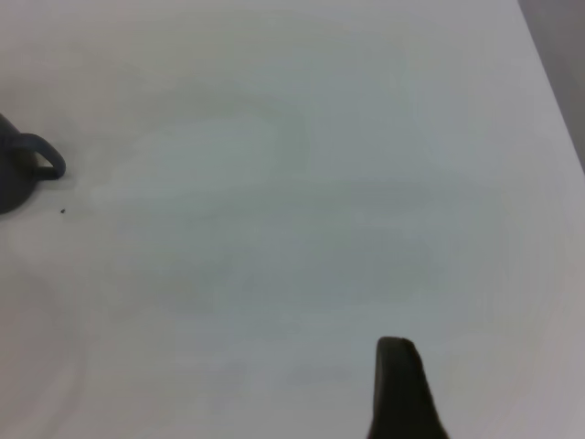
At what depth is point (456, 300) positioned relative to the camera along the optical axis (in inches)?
19.78

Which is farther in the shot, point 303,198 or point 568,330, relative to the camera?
point 303,198

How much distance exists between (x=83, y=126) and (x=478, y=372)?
1.532 feet

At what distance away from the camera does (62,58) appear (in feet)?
2.17

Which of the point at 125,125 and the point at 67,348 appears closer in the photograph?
the point at 67,348

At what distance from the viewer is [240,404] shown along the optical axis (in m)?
0.46

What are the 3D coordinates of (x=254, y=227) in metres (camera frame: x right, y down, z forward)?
(-0.032, 0.003, 0.544)

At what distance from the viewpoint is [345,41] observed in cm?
66.9

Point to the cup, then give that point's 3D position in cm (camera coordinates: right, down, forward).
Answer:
(14,175), at (-26.0, -4.7, 53.4)

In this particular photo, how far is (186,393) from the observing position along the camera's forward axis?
464 mm

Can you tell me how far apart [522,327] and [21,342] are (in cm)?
43.7

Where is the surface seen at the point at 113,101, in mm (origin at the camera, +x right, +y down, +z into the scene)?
(-194, -138, 626)

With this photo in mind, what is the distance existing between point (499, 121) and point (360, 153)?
157mm

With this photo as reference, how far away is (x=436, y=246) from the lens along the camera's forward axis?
0.53m

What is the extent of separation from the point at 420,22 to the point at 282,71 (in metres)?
0.18

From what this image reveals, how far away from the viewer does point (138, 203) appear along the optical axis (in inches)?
22.00

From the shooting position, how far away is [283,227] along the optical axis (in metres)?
0.54

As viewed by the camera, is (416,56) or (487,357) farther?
(416,56)
